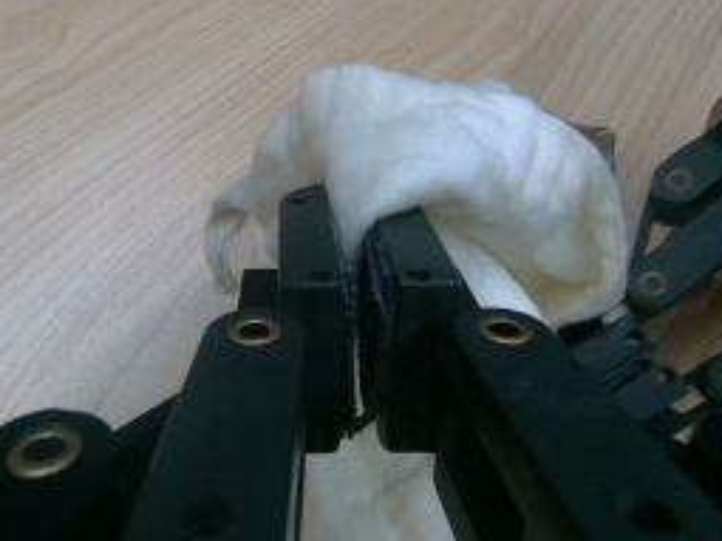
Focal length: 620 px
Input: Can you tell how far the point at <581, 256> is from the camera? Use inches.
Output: 4.9 in
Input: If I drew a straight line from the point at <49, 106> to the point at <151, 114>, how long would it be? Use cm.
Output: 3.1 cm
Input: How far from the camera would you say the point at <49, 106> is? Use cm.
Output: 18.2 cm
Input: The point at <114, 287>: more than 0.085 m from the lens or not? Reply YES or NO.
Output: YES
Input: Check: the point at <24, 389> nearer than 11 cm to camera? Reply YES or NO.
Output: NO
